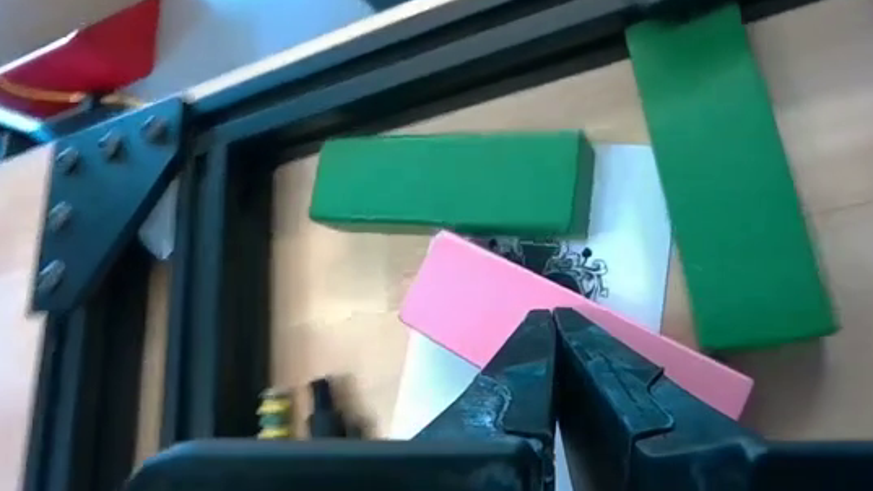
### If I put my fingers on the right side of the pink block at (472, 296), from the camera's view, are they between the pink block at (472, 296) and the green block at (761, 304)?
[1] no
[2] yes
2

### After mirroring the image left-to-right, would the green block at (761, 304) sit to the right or left of the pink block at (472, 296)?
[1] left
[2] right
1

